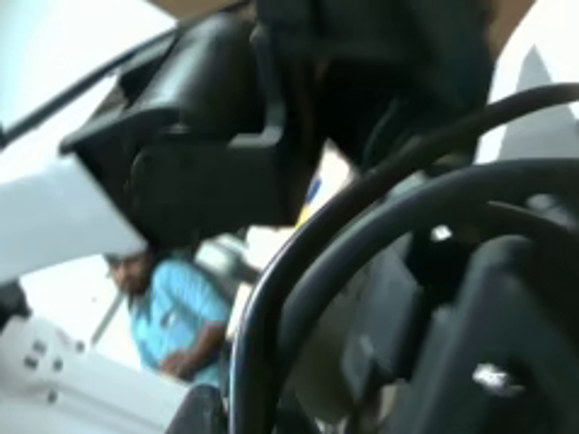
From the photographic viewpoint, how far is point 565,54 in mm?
164

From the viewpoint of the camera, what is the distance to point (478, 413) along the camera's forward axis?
0.533 ft

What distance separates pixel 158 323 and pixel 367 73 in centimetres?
266.9

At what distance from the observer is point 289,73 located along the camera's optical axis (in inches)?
9.82

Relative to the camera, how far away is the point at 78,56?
2511 mm

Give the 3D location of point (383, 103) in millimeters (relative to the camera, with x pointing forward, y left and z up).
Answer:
(244, -29, 36)

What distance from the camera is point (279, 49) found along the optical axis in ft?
0.800

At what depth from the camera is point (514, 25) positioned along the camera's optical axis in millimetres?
842

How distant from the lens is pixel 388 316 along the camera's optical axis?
7.42 inches

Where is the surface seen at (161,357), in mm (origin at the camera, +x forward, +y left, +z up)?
(2861, 463, -496)

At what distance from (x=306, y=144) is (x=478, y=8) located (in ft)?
0.239

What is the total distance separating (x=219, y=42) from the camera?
10.60 inches

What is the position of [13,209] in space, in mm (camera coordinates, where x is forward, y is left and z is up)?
(310, 110, 3)

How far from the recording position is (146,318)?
9.443ft

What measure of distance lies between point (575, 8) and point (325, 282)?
0.103 meters
